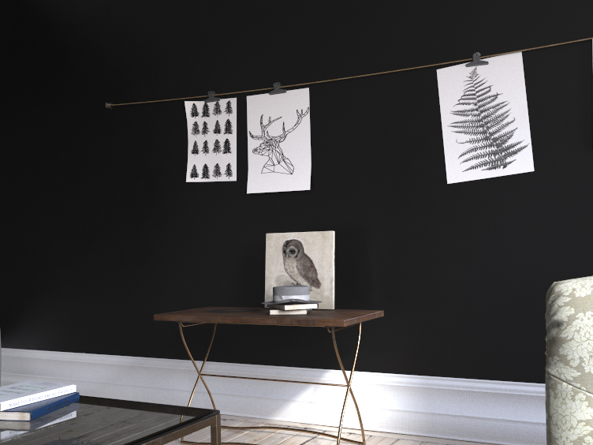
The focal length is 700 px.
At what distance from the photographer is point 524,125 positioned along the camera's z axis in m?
3.79

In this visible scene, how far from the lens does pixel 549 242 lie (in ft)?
12.2

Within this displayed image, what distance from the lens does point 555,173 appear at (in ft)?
12.2

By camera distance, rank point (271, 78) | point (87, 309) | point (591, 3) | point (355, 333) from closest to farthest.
point (591, 3) → point (355, 333) → point (271, 78) → point (87, 309)

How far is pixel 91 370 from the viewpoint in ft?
16.7

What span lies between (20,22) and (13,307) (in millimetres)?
2305

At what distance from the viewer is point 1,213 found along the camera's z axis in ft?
18.4

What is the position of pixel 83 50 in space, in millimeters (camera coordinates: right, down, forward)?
(-1628, -1315, 5246)

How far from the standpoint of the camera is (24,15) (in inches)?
218

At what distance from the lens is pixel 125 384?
494 centimetres

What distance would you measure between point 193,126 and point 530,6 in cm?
224

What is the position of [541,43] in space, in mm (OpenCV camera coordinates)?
(1302, -952, 3759)

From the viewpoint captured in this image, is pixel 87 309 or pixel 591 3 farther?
pixel 87 309

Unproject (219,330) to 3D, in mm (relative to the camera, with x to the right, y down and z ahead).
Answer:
(-510, 712, 4629)

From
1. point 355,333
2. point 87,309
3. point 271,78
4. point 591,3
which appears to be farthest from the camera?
point 87,309

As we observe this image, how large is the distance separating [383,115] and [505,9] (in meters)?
0.88

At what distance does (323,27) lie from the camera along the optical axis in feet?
14.2

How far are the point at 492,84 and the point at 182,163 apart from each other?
6.93 ft

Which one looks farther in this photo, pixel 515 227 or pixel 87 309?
pixel 87 309

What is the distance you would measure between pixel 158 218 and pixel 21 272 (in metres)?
1.42

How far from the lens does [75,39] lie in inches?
208

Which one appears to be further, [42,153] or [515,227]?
[42,153]

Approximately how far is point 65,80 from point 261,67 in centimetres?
175
